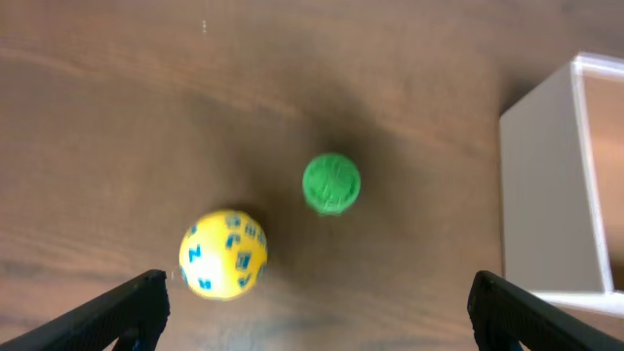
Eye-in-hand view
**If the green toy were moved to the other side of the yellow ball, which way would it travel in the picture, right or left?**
left

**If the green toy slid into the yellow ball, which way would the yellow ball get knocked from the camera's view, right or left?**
left

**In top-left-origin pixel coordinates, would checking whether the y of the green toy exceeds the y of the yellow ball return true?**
no

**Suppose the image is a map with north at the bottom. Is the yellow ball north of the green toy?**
yes

